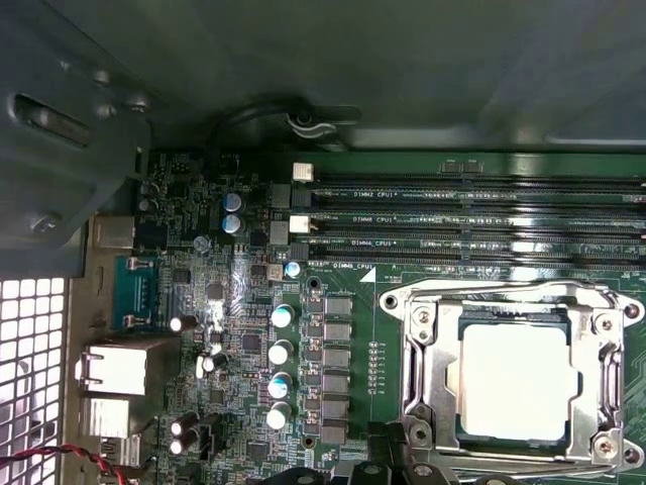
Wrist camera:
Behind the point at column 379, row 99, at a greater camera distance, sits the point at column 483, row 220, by 35mm.
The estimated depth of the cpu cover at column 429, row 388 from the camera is 157mm.
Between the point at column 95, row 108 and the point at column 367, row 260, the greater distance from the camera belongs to the point at column 367, row 260.
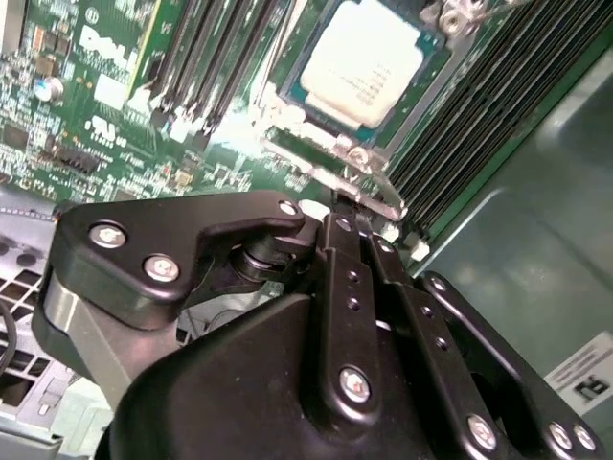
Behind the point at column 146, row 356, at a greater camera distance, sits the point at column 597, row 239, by 66mm.
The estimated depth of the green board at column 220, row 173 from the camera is 198mm.
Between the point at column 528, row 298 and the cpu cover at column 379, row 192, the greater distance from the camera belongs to the cpu cover at column 379, row 192.
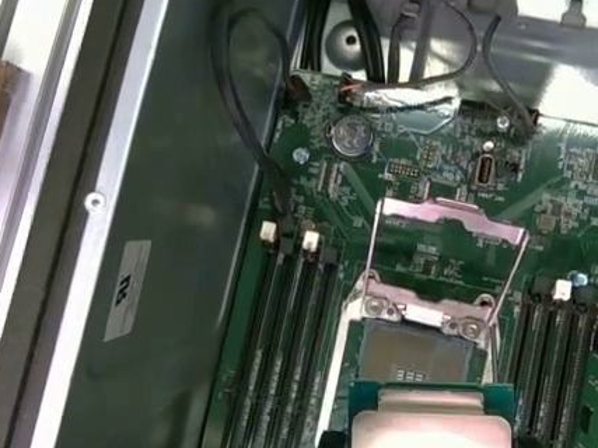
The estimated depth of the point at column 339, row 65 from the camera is 269mm.
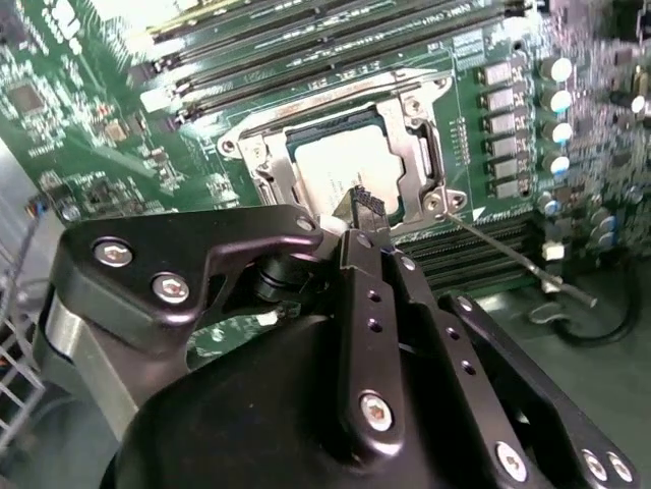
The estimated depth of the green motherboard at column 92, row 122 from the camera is 173mm.
